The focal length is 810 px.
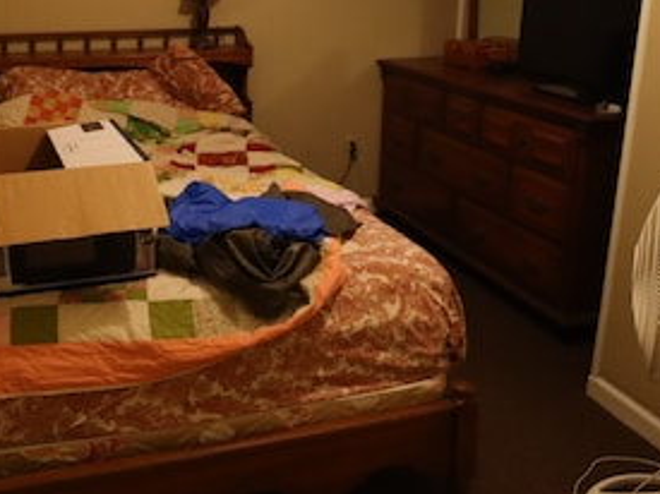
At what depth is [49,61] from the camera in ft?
11.7

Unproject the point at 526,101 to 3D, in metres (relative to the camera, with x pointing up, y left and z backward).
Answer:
(0.57, -0.74, -3.20)

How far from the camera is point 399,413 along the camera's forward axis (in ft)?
7.00

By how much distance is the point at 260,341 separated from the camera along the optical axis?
1.89 meters

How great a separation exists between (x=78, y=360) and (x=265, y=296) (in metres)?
0.45

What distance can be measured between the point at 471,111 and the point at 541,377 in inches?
45.5

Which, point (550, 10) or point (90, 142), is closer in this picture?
point (90, 142)

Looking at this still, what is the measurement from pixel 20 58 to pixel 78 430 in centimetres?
232

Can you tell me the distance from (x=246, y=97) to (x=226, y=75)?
0.53ft

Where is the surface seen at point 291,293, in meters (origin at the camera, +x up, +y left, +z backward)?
(-0.11, 0.10, -1.95)

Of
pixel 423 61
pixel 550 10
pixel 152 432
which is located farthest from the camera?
pixel 423 61

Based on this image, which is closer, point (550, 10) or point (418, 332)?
point (418, 332)

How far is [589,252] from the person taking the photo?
318cm

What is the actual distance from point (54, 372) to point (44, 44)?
2.41 metres

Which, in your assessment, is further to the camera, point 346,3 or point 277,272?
point 346,3

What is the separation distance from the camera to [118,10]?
3.74 meters

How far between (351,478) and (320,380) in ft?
0.95

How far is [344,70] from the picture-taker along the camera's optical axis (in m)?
4.32

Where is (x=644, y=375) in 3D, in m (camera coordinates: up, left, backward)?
(-0.39, -0.97, -2.76)

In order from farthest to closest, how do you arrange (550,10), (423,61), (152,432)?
(423,61), (550,10), (152,432)

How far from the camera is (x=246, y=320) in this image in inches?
75.5

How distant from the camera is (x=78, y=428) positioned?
1.79 metres

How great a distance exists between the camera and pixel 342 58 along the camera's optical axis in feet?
14.1
